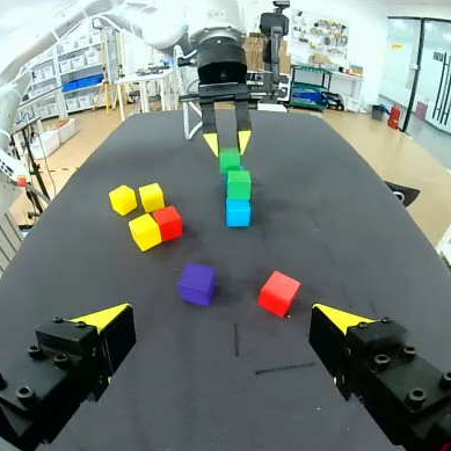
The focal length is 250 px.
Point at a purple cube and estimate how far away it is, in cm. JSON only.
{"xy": [196, 285], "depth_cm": 22.7}
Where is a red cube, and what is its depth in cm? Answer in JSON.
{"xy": [278, 293], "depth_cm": 22.0}
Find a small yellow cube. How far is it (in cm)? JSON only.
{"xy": [122, 196], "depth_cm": 33.8}
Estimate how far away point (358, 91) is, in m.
3.742
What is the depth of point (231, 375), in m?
0.184
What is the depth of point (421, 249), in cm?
29.2
